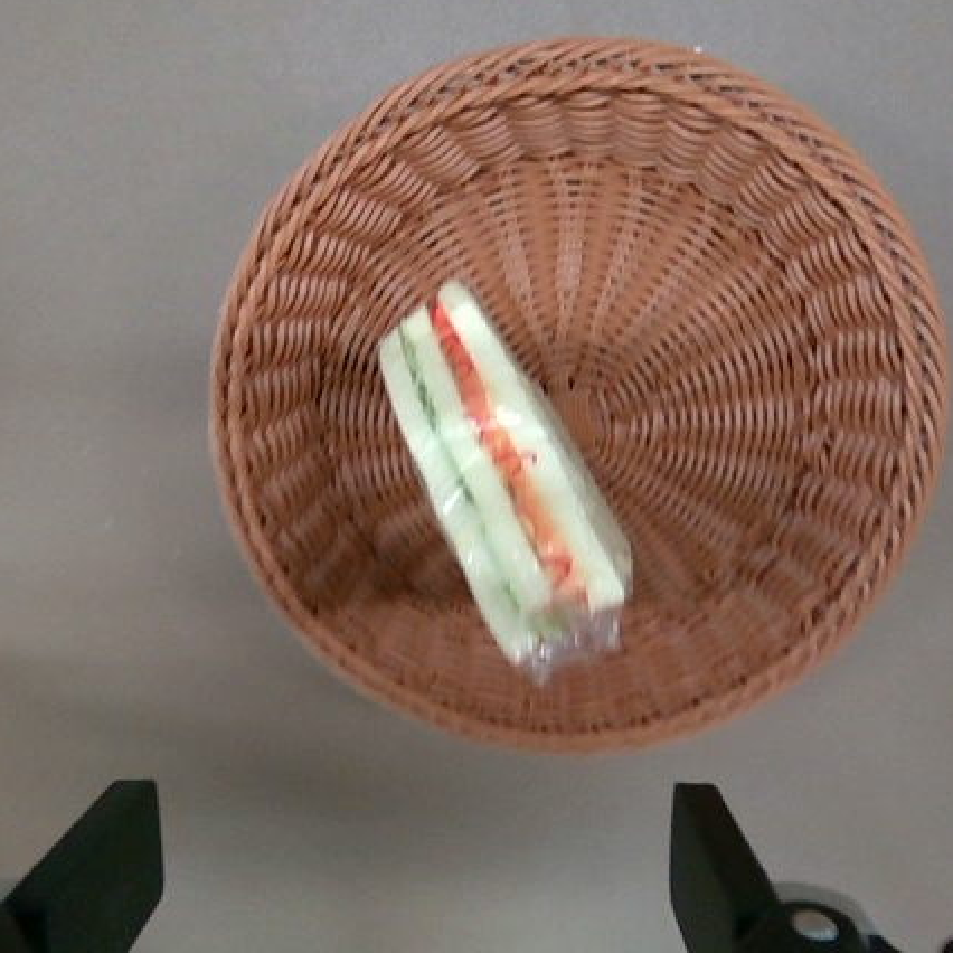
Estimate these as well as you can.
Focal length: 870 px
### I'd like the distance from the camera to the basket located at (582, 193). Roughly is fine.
35 centimeters

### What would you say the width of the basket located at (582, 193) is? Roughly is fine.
29 centimeters

